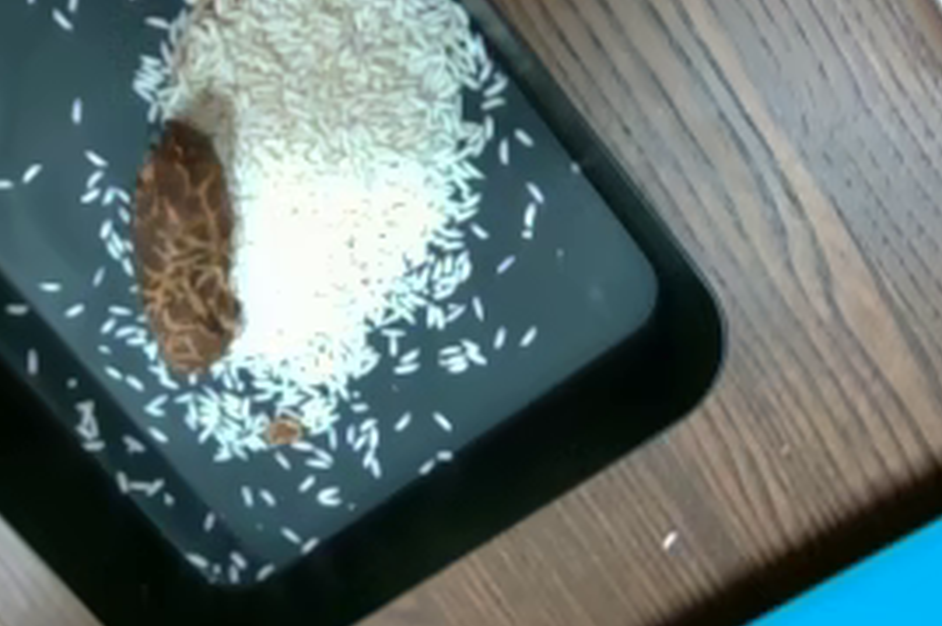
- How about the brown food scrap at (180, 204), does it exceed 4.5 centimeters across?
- No.
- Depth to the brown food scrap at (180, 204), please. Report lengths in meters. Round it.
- About 0.29 meters.
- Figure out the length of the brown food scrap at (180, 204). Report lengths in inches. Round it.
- About 3 inches.
